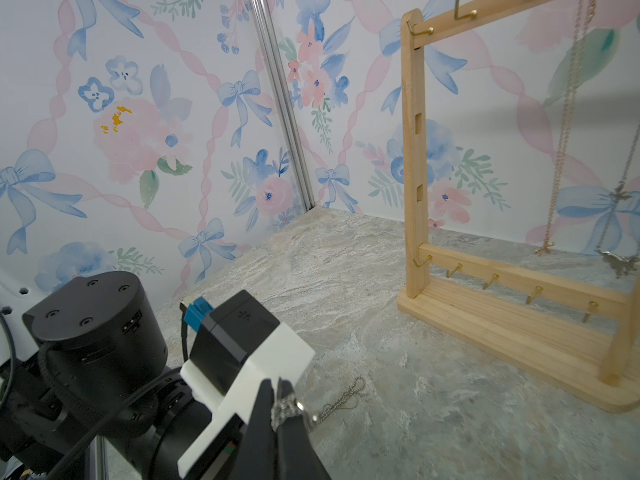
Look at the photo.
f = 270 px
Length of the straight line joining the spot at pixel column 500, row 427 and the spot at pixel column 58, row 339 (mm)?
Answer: 394 mm.
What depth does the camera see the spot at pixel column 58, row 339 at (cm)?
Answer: 12 cm.
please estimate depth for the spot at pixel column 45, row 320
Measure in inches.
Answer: 5 in.
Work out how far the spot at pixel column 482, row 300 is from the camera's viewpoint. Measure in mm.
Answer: 434 mm.
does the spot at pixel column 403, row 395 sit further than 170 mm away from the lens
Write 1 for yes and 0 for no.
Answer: 1
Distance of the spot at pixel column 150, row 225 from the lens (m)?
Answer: 0.63 m.
